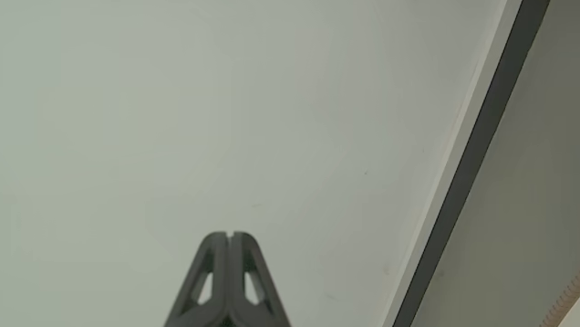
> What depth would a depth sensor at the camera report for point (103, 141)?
approx. 66.9 cm
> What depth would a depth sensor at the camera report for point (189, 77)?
approx. 65.3 cm
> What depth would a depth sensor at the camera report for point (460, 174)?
approx. 79.9 cm
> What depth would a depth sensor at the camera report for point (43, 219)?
approx. 70.3 cm
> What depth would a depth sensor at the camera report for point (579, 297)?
approx. 43.2 cm
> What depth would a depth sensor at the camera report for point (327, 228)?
approx. 81.5 cm
